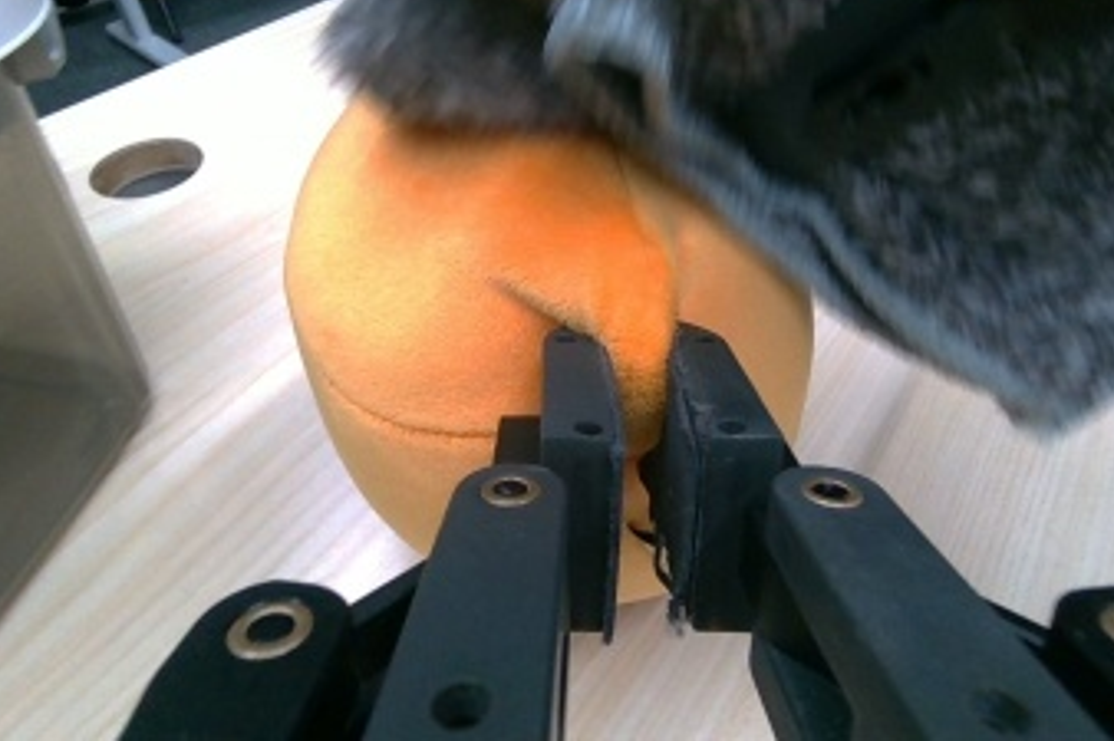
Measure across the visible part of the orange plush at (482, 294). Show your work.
Real size ≈ 6.6 cm
Opposite edges: (304, 352), (715, 220)
Size in the image = √((715 - 304)² + (352 - 220)²) = 432 px
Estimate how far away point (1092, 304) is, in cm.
11.5
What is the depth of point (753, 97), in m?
0.107
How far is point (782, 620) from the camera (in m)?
0.072
